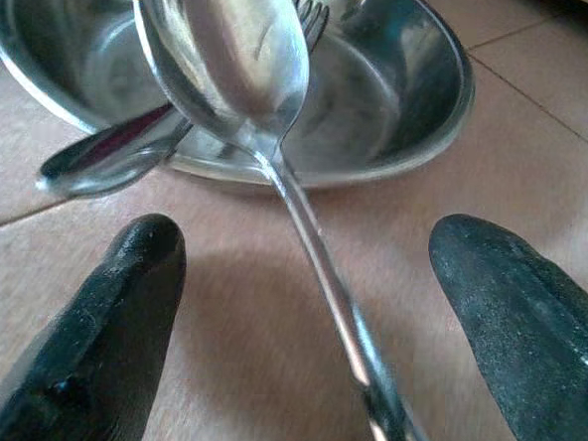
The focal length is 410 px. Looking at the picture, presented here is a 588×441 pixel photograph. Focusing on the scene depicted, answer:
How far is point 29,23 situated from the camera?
4.73 inches

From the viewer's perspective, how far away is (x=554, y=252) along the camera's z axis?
159mm

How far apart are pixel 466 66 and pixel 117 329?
0.502 ft

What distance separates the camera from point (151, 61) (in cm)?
9.8

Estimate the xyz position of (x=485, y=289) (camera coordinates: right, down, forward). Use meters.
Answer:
(0.038, 0.014, 0.080)

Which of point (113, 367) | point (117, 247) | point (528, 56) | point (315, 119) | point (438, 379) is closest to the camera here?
point (113, 367)

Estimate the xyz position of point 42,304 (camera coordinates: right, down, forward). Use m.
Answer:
(-0.067, 0.022, 0.105)

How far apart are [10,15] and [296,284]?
115 mm

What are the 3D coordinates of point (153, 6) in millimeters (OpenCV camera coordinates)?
(-35, -53, 97)

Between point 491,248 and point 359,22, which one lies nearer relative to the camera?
point 491,248

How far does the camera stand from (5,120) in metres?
0.135

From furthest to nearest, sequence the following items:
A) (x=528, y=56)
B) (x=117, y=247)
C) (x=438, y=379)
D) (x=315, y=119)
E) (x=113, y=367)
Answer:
1. (x=528, y=56)
2. (x=315, y=119)
3. (x=438, y=379)
4. (x=117, y=247)
5. (x=113, y=367)

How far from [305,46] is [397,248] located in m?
0.073

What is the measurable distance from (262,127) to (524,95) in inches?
7.11

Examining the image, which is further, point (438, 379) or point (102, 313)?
point (438, 379)

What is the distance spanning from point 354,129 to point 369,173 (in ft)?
0.186

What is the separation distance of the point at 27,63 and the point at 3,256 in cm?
5.4

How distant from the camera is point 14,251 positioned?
112 millimetres

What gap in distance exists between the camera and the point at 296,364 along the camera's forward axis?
11.0cm

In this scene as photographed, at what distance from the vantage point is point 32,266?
110 millimetres

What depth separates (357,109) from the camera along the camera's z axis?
17.5 centimetres

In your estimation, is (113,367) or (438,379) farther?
(438,379)

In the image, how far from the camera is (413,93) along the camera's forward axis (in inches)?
6.57
